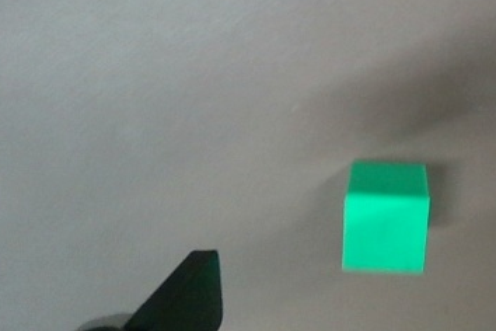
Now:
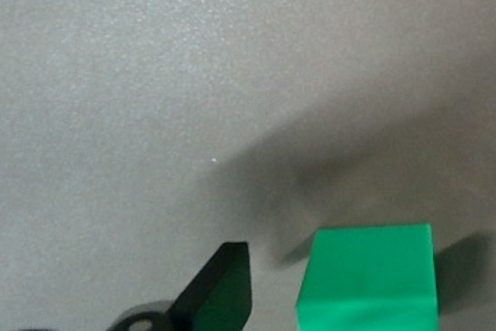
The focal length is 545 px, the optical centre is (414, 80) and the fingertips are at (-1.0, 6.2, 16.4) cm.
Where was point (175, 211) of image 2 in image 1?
[262, 141]
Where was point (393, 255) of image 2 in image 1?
[405, 181]
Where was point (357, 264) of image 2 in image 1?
[382, 183]
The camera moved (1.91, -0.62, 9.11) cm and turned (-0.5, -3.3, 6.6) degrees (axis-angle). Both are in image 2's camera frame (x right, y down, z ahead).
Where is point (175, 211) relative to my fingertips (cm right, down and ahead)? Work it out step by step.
Same point in image 1: (262, 141)
Lens distortion: small
With the camera's turn undone = (262, 141) rotated by (0.5, 3.3, -6.6) degrees = (303, 150)
Disparity in x = 303 - 175 = 128 px
Pixels from centre = 303 - 414 = -111 px
Depth = (focal length × move right - pixels from centre × move ahead) / disparity = (545 × 1.91 - (-111) × 9.11) / 128 = (1040.95 - (-1011.21)) / 128 = 2052.16 / 128 = 16.0 cm
Right of the camera = (x - centre x) × depth / focal length = (175 - 414) × 16.0 / 545 = -7.0 cm
Down from the camera = (y - centre y) × depth / focal length = (211 - 80) × 16.0 / 545 = 3.8 cm
From the fingertips = (right, down, depth) - fingertips = (-7.0, 3.8, 16.0) - (-1.0, 6.2, 16.4) = (-6.0, -2.4, -0.4) cm
Would closing now pinch that exact spot? no
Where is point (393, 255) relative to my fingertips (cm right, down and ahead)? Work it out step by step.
Same point in image 1: (405, 181)
Lens distortion: small
With the camera's turn undone = (405, 181) rotated by (0.5, 3.3, -6.6) degrees = (448, 175)
Disparity in y = 175 - 255 = -80 px
Pixels from centre = 175 - 80 = 95 px
Depth = (focal length × move down - pixels from centre × move ahead) / disparity = (545 × (-0.62) - 95 × 9.11) / (-80) = (-337.9 - 865.45) / (-80) = -1203.35 / (-80) = 15.0 cm
Right of the camera = (x - centre x) × depth / focal length = (393 - 414) × 15.0 / 545 = -0.6 cm
Down from the camera = (y - centre y) × depth / focal length = (255 - 80) × 15.0 / 545 = 4.8 cm
From the fingertips = (right, down, depth) - fingertips = (-0.6, 4.8, 15.0) - (-1.0, 6.2, 16.4) = (0.4, -1.4, -1.4) cm
Would closing now pinch that exact spot? maybe
